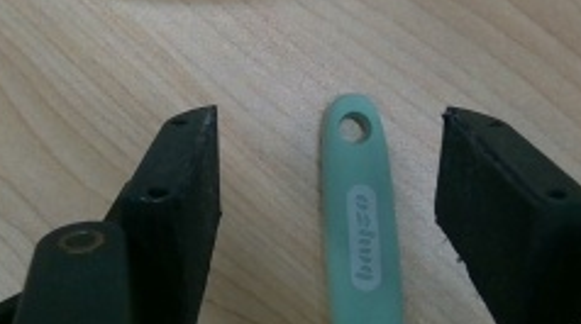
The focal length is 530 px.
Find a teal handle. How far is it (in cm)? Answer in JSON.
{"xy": [362, 257], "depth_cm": 12.5}
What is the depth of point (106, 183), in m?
0.132
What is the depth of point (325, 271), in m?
0.128
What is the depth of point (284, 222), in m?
0.133
